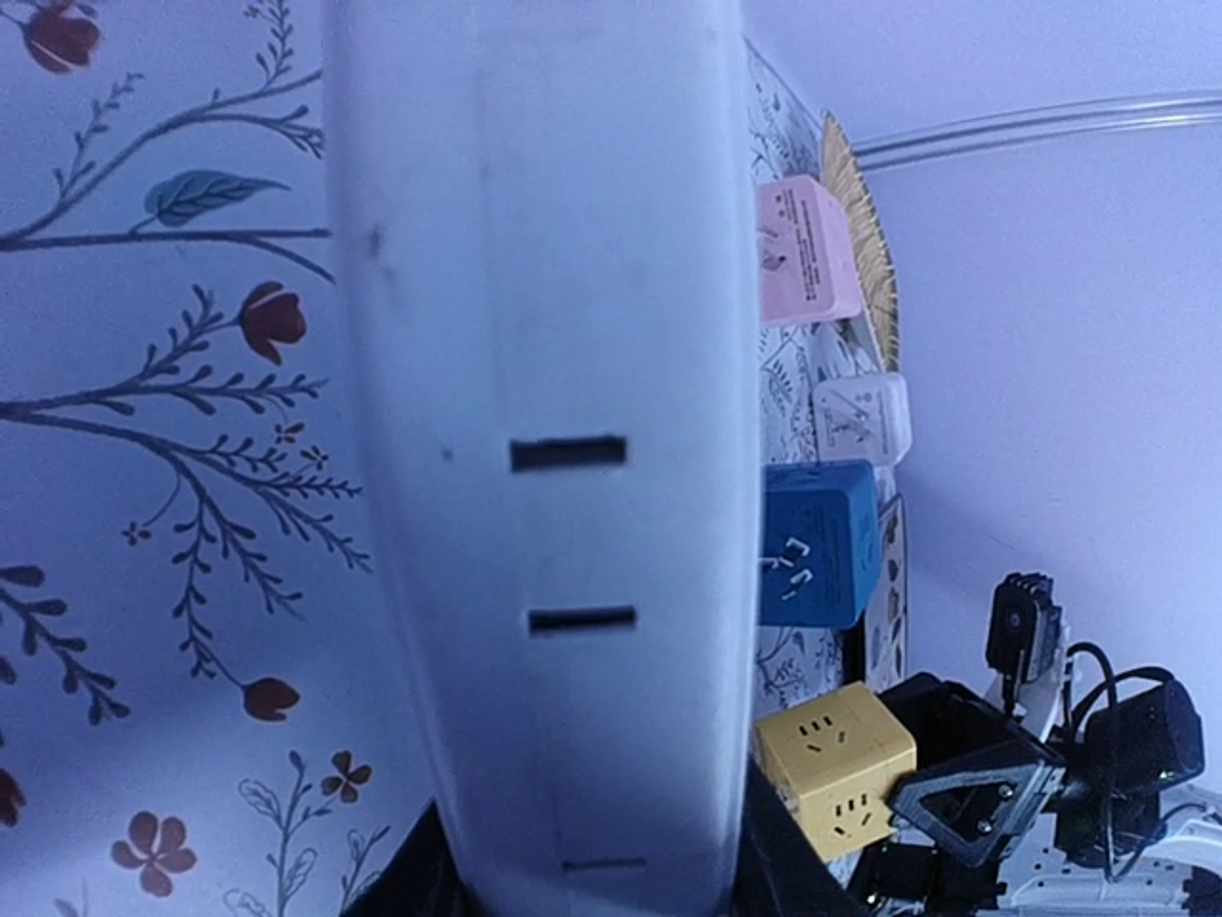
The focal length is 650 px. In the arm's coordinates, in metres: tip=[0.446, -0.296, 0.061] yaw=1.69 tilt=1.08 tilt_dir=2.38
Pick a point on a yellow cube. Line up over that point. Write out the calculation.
Yellow cube: at (833, 753)
Going straight down, the gripper lands at: (377, 712)
Gap right in the image ~ 0.196 m
Gap up in the image ~ -0.056 m
Image right, in the arm's axes = (cos(yaw), sin(yaw)) = (cos(1.69), sin(1.69)) = (-0.119, 0.993)
Image up, in the arm's axes = (-sin(yaw), cos(yaw)) = (-0.993, -0.119)
Move = gap right * image right + gap up * image up = 0.196 * (-0.119, 0.993) + (-0.056) * (-0.993, -0.119) = (0.032, 0.201) m
Target = tip + move = (0.446, -0.296) + (0.032, 0.201) = (0.478, -0.095) m
Distance to move = sqrt(0.032**2 + 0.201**2) = 0.204 m
Already lined up (within 0.02 m)? 0.204 >= 0.02, so no
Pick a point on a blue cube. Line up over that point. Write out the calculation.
Blue cube: at (821, 564)
Going straight down, the gripper lands at: (377, 712)
Gap right in the image ~ 0.174 m
Gap up in the image ~ 0.030 m
Image right, in the arm's axes = (cos(yaw), sin(yaw)) = (cos(1.69), sin(1.69)) = (-0.119, 0.993)
Image up, in the arm's axes = (-sin(yaw), cos(yaw)) = (-0.993, -0.119)
Move = gap right * image right + gap up * image up = 0.174 * (-0.119, 0.993) + 0.030 * (-0.993, -0.119) = (-0.050, 0.169) m
Target = tip + move = (0.446, -0.296) + (-0.050, 0.169) = (0.396, -0.127) m
Distance to move = sqrt((-0.050)**2 + 0.169**2) = 0.176 m
Already lined up (within 0.02 m)? 0.176 >= 0.02, so no
